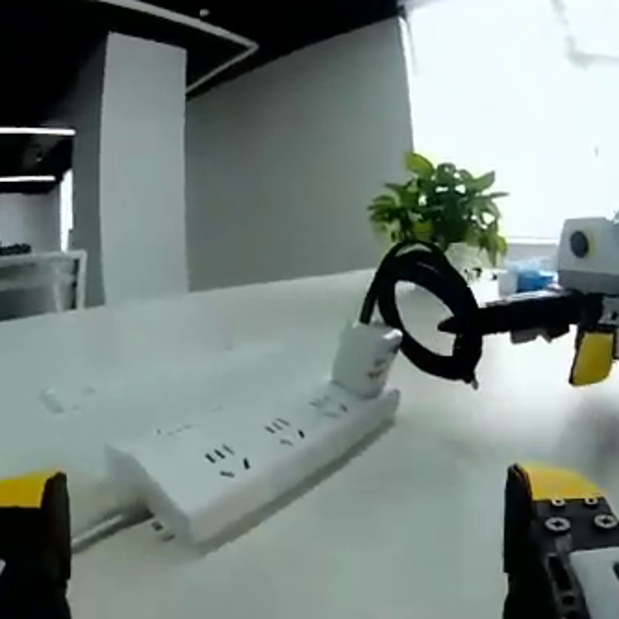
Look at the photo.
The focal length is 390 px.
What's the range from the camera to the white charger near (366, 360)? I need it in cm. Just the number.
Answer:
26.9
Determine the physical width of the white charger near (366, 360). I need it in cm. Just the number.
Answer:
3.9
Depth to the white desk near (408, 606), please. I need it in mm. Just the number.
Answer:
117
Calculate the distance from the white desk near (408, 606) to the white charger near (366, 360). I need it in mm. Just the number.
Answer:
174
